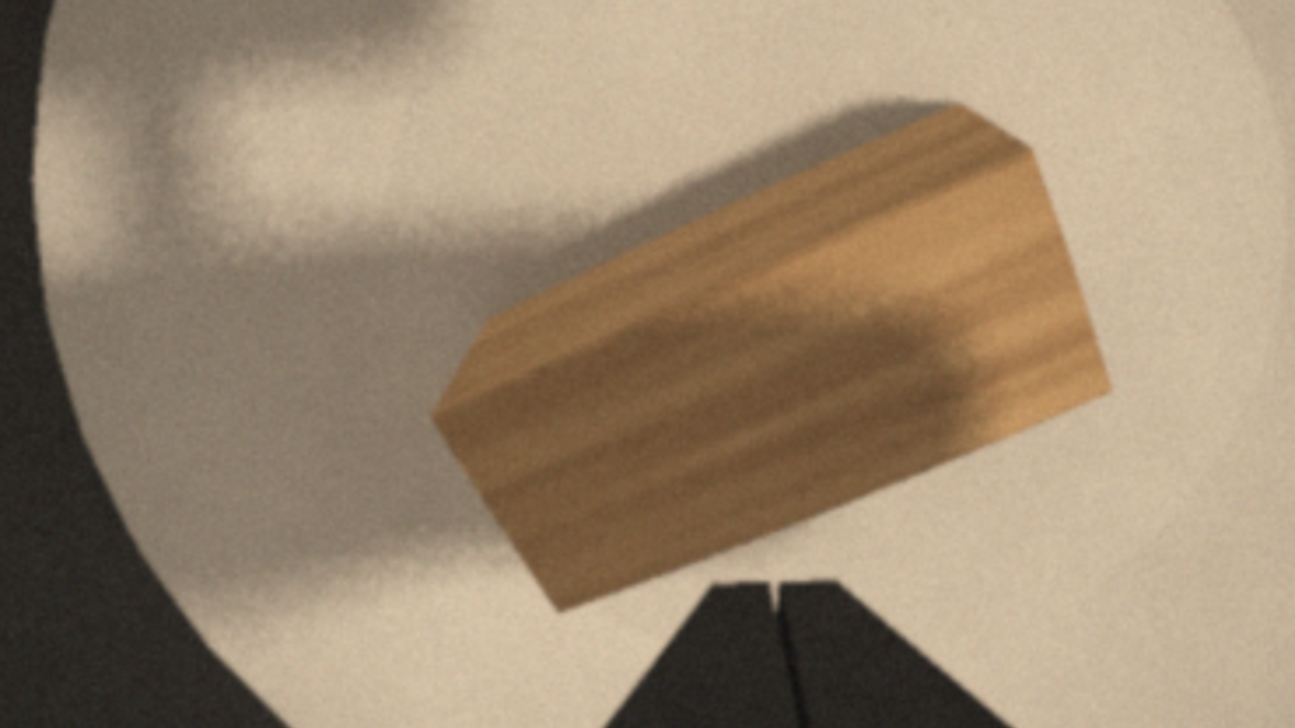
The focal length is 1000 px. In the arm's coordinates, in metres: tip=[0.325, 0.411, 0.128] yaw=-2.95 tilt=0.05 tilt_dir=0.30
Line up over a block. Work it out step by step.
Block: at (775, 358)
Where the gripper would land: (760, 472)
Error right in the image: about 0.001 m
Error up in the image: about 0.015 m
Image right, in the arm's axes = (cos(yaw), sin(yaw)) = (cos(-2.95), sin(-2.95)) = (-0.982, -0.190)
Image up, in the arm's axes = (-sin(yaw), cos(yaw)) = (0.190, -0.982)
Move = error right * image right + error up * image up = 0.001 * (-0.982, -0.190) + 0.015 * (0.190, -0.982) = (0.002, -0.015) m
Target = tip + move = (0.325, 0.411) + (0.002, -0.015) = (0.327, 0.396) m
Length of the move = sqrt(0.002^2 + (-0.015)^2) = 0.015 m
Lined up before the move (within 0.02 m)? 0.015 < 0.02, so yes
